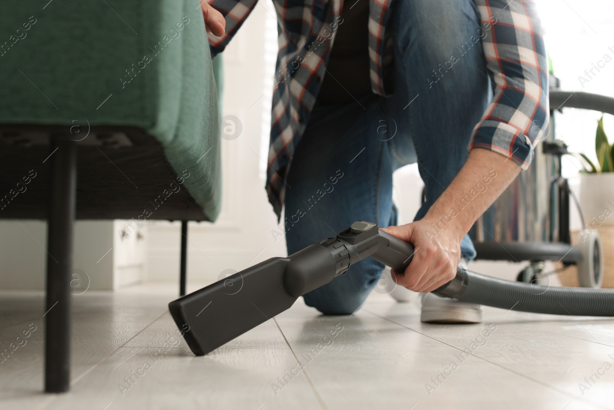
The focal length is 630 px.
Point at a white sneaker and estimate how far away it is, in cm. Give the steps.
Position in the image: (449, 308)
Endpoints: (422, 307), (481, 310)
Apparent span = √((481 - 422)² + (310 - 307)²) = 59 px
Real span ≈ 11.0 cm
Depth = focal length × real span / apparent span = 630 × 11.0 / 59 = 117.5 cm
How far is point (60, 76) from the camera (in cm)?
66.8
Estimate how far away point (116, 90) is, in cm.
67.1
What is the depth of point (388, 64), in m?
1.301
